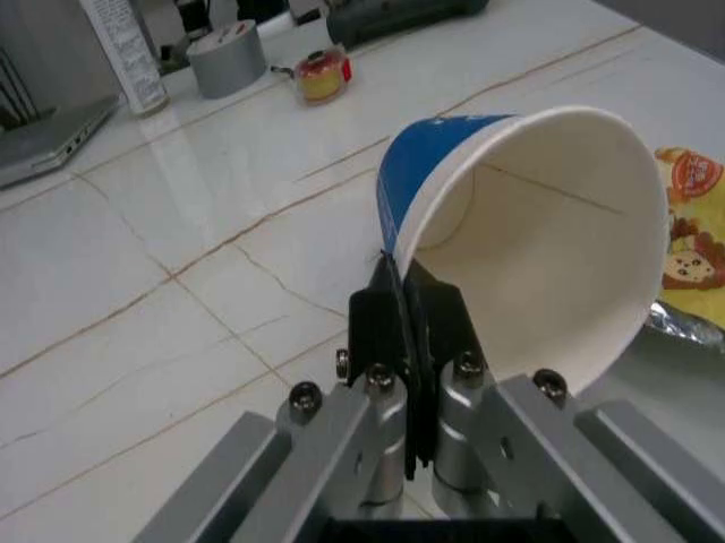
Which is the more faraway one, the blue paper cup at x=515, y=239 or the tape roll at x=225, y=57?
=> the tape roll
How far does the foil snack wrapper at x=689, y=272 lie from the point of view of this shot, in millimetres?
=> 146mm
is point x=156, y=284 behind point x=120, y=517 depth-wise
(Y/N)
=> Y
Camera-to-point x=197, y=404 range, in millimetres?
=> 202mm
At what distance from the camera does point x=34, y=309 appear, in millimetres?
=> 303mm
